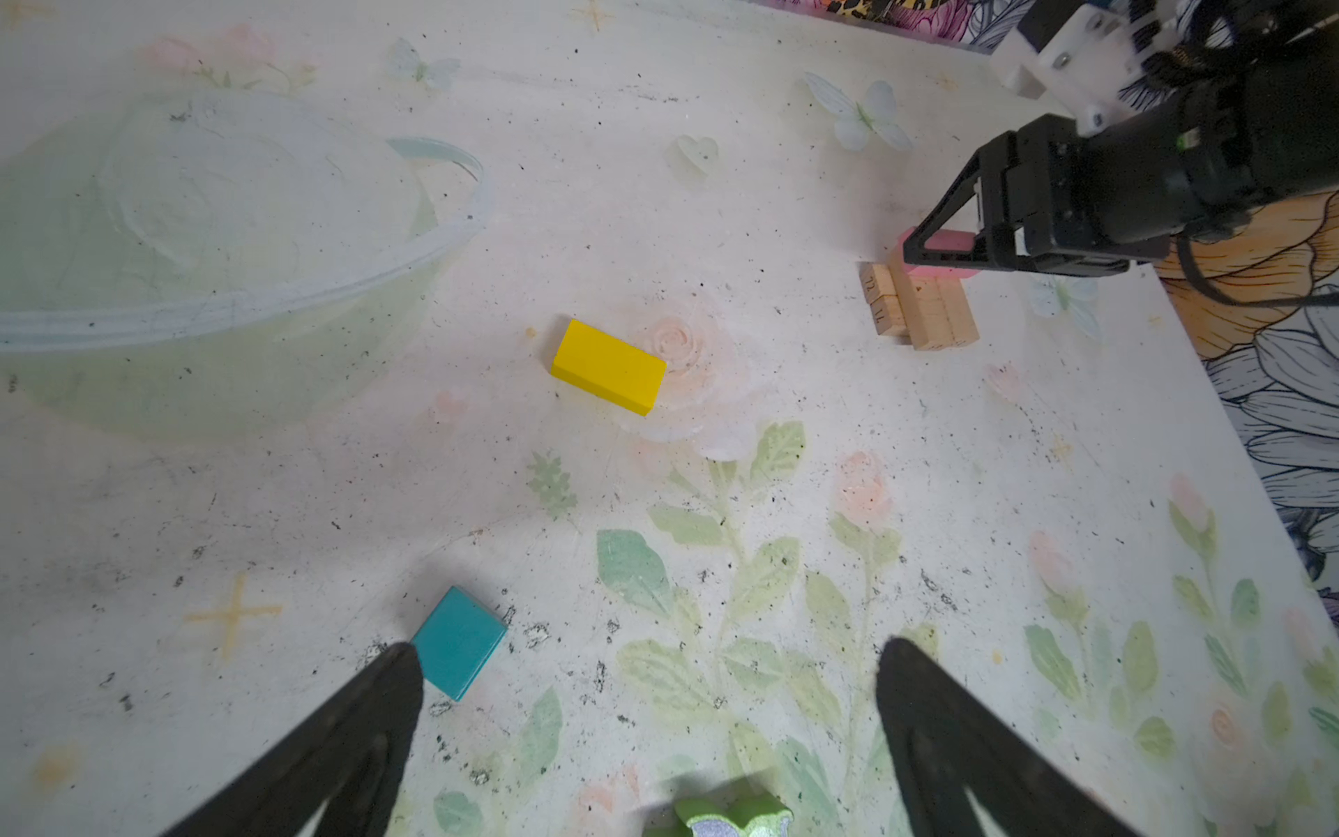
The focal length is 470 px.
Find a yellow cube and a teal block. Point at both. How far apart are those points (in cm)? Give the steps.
Yellow cube: pixel (597, 361), depth: about 26.6 cm
Teal block: pixel (457, 637), depth: about 19.3 cm
Difference across the image: about 12.2 cm
Depth difference = 26.6 - 19.3 = 7.3 cm
Total distance = sqrt(difference across the image^2 + depth difference^2) = sqrt(12.2^2 + 7.3^2) = 14.2 cm
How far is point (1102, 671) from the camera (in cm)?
32.0
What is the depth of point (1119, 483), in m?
0.382
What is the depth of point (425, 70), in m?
0.310
